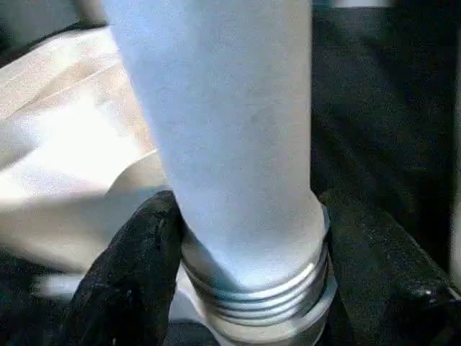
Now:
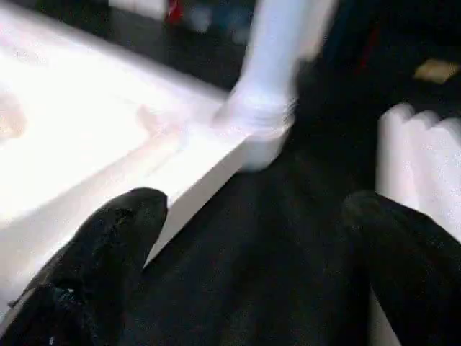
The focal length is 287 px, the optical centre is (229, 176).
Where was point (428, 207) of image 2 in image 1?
out of view
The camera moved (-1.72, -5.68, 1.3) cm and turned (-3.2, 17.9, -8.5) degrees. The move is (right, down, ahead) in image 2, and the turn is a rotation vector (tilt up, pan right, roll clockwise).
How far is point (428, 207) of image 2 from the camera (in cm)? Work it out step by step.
In image 1: out of view, so can't triangulate
Depth by eye ≈ 22.4 cm
